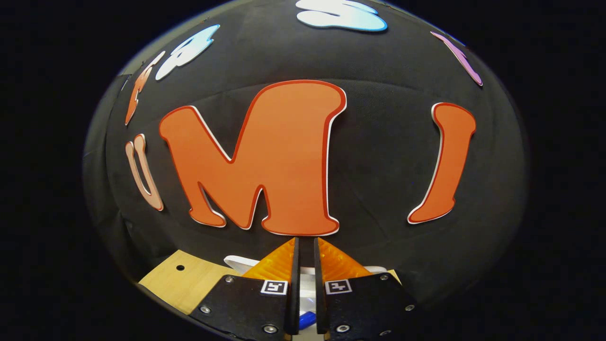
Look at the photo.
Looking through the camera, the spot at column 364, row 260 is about 30.7 centimeters away.
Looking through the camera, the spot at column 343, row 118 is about 18.8 centimeters away.
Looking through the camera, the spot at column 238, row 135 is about 20.2 centimeters away.
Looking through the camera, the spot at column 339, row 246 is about 28.3 centimeters away.
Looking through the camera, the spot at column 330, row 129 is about 19.1 centimeters away.
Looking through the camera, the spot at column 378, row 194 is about 23.0 centimeters away.
